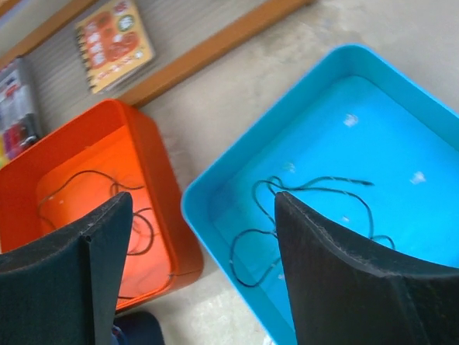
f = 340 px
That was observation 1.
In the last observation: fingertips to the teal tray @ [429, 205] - 0.19 m
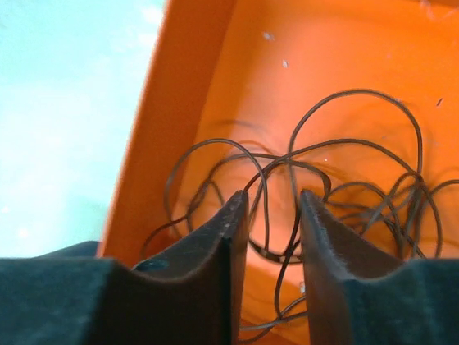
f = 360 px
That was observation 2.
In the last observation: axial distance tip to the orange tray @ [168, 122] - 0.04 m
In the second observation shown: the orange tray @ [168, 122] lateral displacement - left 0.05 m
